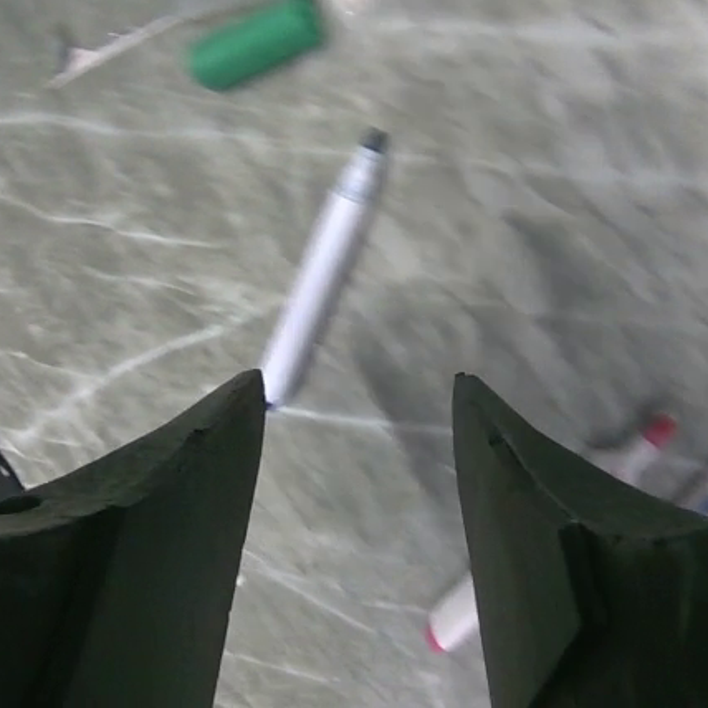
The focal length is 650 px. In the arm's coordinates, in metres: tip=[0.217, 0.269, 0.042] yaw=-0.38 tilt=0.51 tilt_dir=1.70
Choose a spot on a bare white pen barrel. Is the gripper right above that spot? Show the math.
Bare white pen barrel: pixel (321, 270)
Where the gripper would land: (389, 330)
Gap right in the image ≈ -0.019 m
Gap up in the image ≈ 0.015 m
Image right, in the arm's axes = (cos(yaw), sin(yaw)) = (cos(-0.38), sin(-0.38)) = (0.929, -0.371)
Image up, in the arm's axes = (-sin(yaw), cos(yaw)) = (0.371, 0.929)
Move = gap right × image right + gap up × image up = -0.019 × (0.929, -0.371) + 0.015 × (0.371, 0.929) = (-0.012, 0.021) m
New position = tip + move = (0.217, 0.269) + (-0.012, 0.021) = (0.205, 0.290) m
Length of the move = √((-0.012)² + 0.021²) = 0.024 m
Lined up (within 0.02 m)? 0.024 ≥ 0.02, so no
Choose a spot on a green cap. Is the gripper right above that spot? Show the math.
Green cap: pixel (257, 42)
Where the gripper would land: (389, 330)
Gap right in the image ≈ -0.027 m
Gap up in the image ≈ 0.073 m
Image right, in the arm's axes = (cos(yaw), sin(yaw)) = (cos(-0.38), sin(-0.38)) = (0.929, -0.371)
Image up, in the arm's axes = (-sin(yaw), cos(yaw)) = (0.371, 0.929)
Move = gap right × image right + gap up × image up = -0.027 × (0.929, -0.371) + 0.073 × (0.371, 0.929) = (0.002, 0.078) m
New position = tip + move = (0.217, 0.269) + (0.002, 0.078) = (0.219, 0.347) m
Length of the move = √(0.002² + 0.078²) = 0.078 m
Lined up (within 0.02 m)? 0.078 ≥ 0.02, so no
